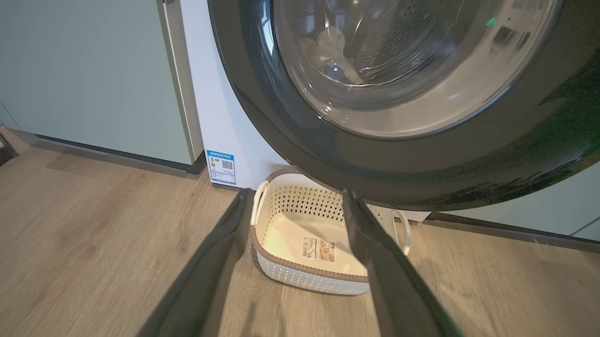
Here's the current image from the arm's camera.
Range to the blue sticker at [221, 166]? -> 22.5 inches
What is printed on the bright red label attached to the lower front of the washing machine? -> The label is blue and white, not red.
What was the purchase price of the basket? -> The photo cannot show that.
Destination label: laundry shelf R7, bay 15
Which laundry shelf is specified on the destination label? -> Shelf R7
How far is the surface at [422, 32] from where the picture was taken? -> 13.0 inches
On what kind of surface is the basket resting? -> The basket is resting on a wood-look floor.
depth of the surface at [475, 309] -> 19.4 inches
